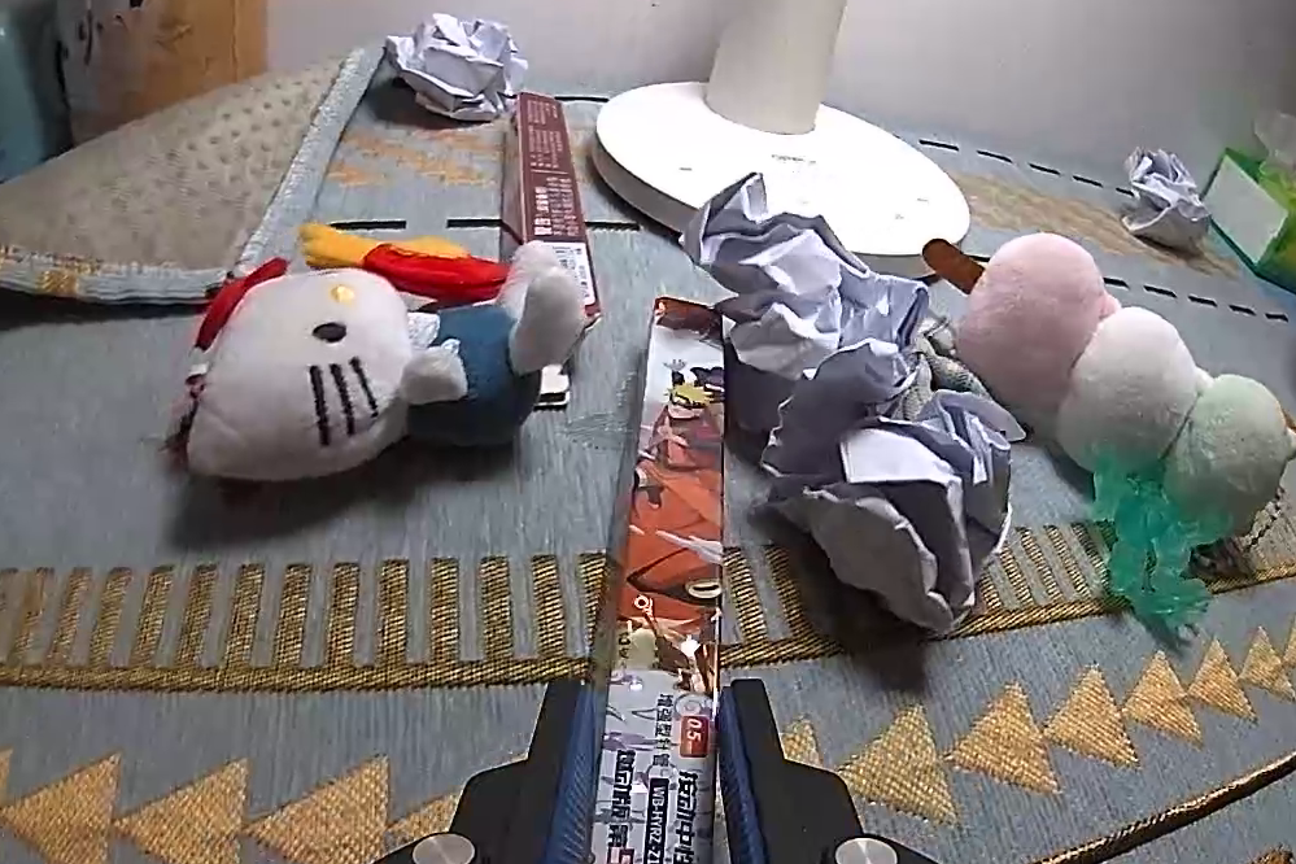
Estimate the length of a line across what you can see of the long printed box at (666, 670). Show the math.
Real size ≈ 1.8 cm
Endpoints: (608, 668), (716, 673)
Apparent size = sqrt((716 - 608)^2 + (673 - 668)^2) = 108 px
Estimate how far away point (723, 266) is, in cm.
18.5
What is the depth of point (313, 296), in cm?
15.5
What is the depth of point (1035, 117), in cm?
40.4
